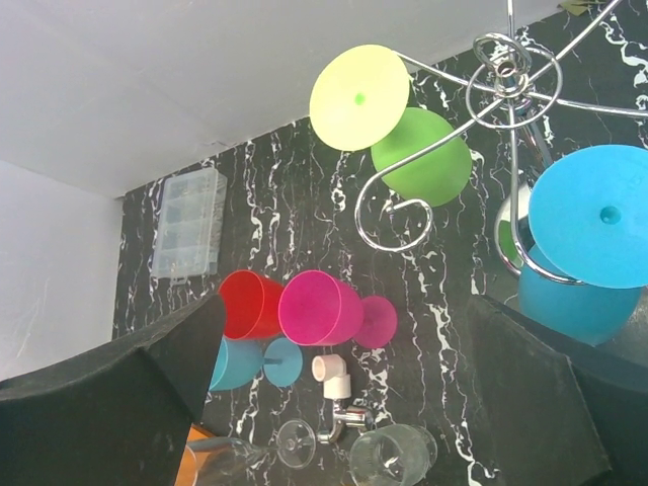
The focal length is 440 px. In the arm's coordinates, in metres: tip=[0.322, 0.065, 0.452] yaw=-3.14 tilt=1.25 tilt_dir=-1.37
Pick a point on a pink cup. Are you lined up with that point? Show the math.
Pink cup: at (323, 314)
Going straight down, the gripper lands at: (534, 367)
Error right in the image ~ -0.215 m
Error up in the image ~ 0.064 m
Image right, in the arm's axes = (cos(yaw), sin(yaw)) = (cos(-3.14), sin(-3.14)) = (-1.000, -0.002)
Image up, in the arm's axes = (-sin(yaw), cos(yaw)) = (0.002, -1.000)
Move = error right * image right + error up * image up = -0.215 * (-1.000, -0.002) + 0.064 * (0.002, -1.000) = (0.215, -0.064) m
Target = tip + move = (0.322, 0.065) + (0.215, -0.064) = (0.537, 0.001) m
Length of the move = sqrt(0.215**2 + (-0.064)**2) = 0.224 m
Lined up (within 0.02 m)? 0.224 >= 0.02, so no
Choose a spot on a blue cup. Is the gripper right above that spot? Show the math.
Blue cup: at (240, 353)
Going straight down, the gripper lands at: (534, 367)
Error right in the image ~ -0.322 m
Error up in the image ~ 0.022 m
Image right, in the arm's axes = (cos(yaw), sin(yaw)) = (cos(-3.14), sin(-3.14)) = (-1.000, -0.002)
Image up, in the arm's axes = (-sin(yaw), cos(yaw)) = (0.002, -1.000)
Move = error right * image right + error up * image up = -0.322 * (-1.000, -0.002) + 0.022 * (0.002, -1.000) = (0.322, -0.021) m
Target = tip + move = (0.322, 0.065) + (0.322, -0.021) = (0.644, 0.044) m
Length of the move = sqrt(0.322**2 + (-0.021)**2) = 0.323 m
Lined up (within 0.02 m)? 0.323 >= 0.02, so no
